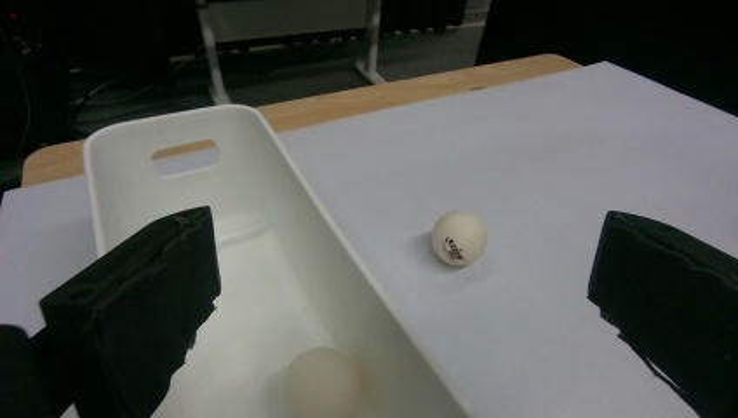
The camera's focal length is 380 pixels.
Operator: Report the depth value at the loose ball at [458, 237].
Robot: 26.1cm
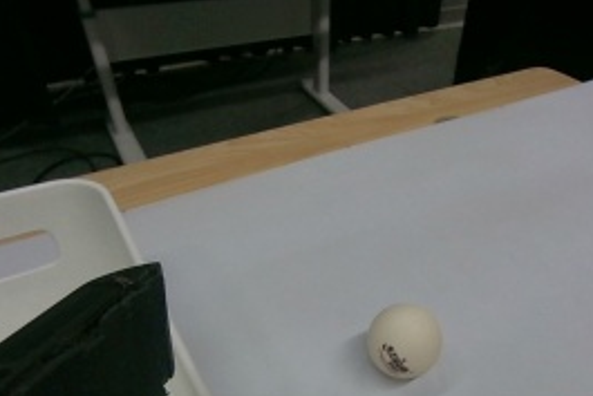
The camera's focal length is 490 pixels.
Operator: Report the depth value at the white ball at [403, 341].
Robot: 24.6cm
